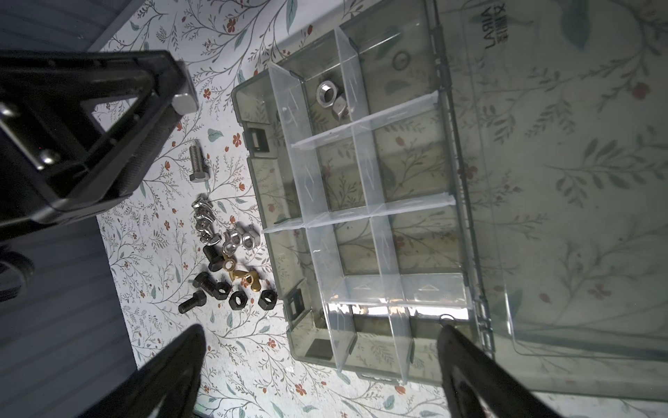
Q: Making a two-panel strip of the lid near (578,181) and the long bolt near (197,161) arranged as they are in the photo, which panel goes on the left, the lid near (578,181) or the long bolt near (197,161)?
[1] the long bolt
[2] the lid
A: 1
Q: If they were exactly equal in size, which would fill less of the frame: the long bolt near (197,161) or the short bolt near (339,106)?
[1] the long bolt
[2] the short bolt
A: 1
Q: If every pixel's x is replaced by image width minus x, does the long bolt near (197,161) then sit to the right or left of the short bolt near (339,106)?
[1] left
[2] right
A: 2
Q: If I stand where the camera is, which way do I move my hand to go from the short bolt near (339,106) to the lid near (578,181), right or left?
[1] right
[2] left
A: 1
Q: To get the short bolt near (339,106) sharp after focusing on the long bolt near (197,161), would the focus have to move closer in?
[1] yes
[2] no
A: 1
